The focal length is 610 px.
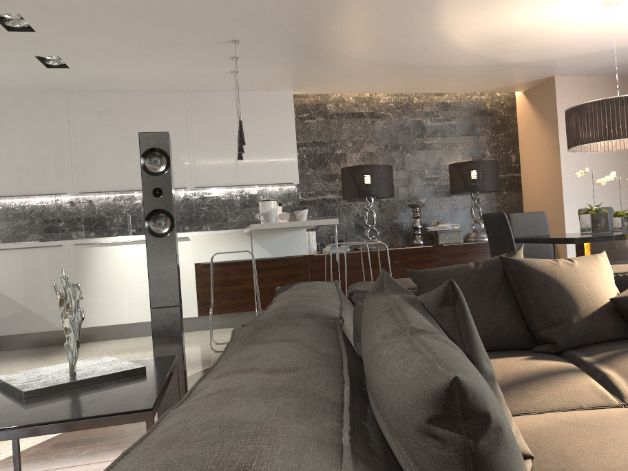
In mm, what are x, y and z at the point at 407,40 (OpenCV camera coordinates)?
(808, -1672, 5127)

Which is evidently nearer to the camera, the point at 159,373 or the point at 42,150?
the point at 159,373

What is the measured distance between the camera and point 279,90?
22.1 feet

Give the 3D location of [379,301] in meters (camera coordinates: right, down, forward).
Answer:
(0.11, 0.11, 1.04)

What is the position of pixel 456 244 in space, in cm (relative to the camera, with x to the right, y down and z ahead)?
(159, 10, 664)

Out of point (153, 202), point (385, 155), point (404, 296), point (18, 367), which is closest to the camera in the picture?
point (404, 296)

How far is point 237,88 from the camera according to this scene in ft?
21.6

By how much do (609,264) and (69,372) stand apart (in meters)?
1.90

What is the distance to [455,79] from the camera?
6.54 m

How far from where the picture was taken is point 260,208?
6.52 meters

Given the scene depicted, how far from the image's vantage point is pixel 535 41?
5.25m

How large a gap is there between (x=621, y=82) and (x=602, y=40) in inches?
67.6

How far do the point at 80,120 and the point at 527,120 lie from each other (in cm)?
505

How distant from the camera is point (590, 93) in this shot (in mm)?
6634

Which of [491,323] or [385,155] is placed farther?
[385,155]

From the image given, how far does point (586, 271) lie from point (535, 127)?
5335 mm

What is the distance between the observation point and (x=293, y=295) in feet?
6.93

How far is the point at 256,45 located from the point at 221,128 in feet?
5.47

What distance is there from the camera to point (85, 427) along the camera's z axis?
1.28 metres

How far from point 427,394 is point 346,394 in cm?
21

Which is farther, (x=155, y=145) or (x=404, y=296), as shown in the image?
(x=155, y=145)

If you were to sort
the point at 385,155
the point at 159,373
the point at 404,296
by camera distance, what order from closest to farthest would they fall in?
1. the point at 404,296
2. the point at 159,373
3. the point at 385,155

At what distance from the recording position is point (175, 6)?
13.9 ft
